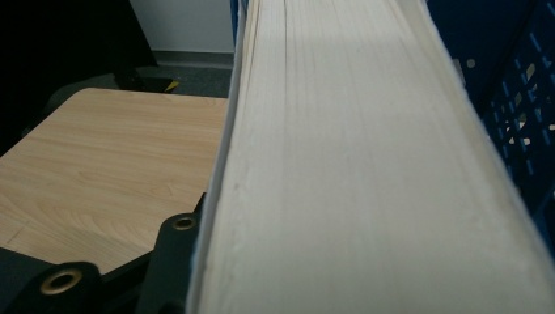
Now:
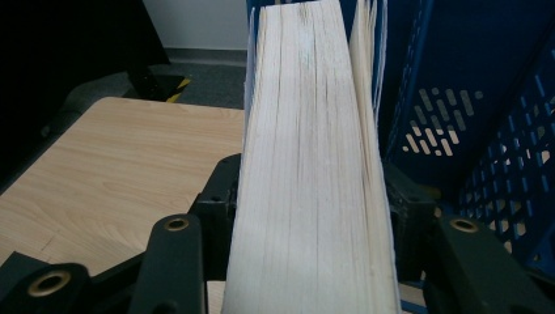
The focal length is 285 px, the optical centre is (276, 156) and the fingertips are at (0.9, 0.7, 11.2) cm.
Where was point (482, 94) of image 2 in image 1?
[474, 63]
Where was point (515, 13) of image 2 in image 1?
out of view
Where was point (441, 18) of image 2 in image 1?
out of view
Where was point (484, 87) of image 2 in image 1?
[477, 53]
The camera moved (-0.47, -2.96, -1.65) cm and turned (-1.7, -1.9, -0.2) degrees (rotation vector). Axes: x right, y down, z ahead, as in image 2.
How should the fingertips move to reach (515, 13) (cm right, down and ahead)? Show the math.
Match in image 1: out of view, so can't triangulate
Depth by eye ≈ 18.4 cm
Right of the camera = (x - centre x) × depth / focal length = (515 - 276) × 18.4 / 285 = 15.4 cm
Down from the camera = (y - centre y) × depth / focal length = (13 - 156) × 18.4 / 285 = -9.2 cm
Offset = (right, down, depth) - fingertips = (15.4, -9.2, 18.4) - (0.9, 0.7, 11.2) = (14.5, -9.9, 7.2) cm
Between the fingers? no
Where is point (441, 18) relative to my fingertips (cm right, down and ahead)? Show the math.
Match in image 1: out of view, so can't triangulate
Depth by eye ≈ 19.8 cm
Right of the camera ≈ 11.6 cm
Down from the camera ≈ -9.7 cm
Offset = (right, down, depth) - fingertips = (11.6, -9.7, 19.8) - (0.9, 0.7, 11.2) = (10.7, -10.4, 8.6) cm
Between the fingers? no
